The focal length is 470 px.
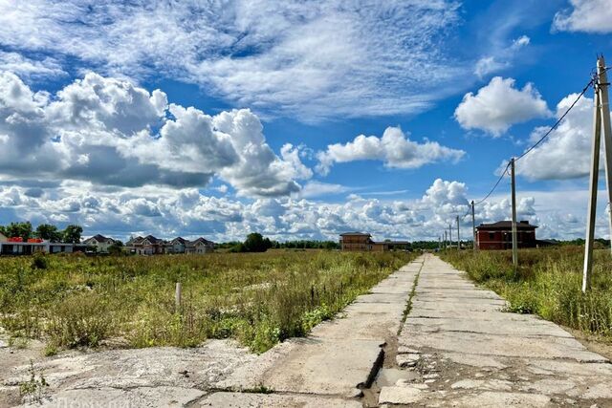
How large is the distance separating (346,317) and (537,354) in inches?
129

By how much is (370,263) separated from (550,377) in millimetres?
23039

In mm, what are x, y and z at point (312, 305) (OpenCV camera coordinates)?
(115, 1872, 8656)

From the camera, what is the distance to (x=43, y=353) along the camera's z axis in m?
5.73

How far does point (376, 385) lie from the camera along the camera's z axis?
4.32 m

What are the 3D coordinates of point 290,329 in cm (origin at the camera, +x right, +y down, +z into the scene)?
(-20, 162, 608)

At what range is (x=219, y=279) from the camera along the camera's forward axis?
711 inches

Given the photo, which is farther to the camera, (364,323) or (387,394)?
(364,323)

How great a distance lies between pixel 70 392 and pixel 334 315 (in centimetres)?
475

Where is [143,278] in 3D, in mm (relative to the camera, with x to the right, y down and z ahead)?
(-6320, 2908, 18281)

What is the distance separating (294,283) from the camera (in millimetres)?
9875

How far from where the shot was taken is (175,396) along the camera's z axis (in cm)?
381

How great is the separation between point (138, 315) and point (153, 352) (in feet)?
10.3

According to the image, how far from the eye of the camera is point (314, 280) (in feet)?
39.4

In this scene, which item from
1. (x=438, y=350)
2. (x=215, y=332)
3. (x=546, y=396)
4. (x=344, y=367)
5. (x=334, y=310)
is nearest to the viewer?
(x=546, y=396)

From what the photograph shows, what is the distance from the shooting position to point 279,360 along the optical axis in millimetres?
4848

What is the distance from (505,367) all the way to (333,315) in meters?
3.58

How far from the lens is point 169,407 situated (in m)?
3.55

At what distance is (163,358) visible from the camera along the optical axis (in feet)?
16.4

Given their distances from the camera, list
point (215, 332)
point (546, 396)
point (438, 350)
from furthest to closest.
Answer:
1. point (215, 332)
2. point (438, 350)
3. point (546, 396)

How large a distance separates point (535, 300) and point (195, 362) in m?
6.62

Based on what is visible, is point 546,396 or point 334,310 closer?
point 546,396

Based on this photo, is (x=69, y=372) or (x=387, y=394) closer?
(x=387, y=394)
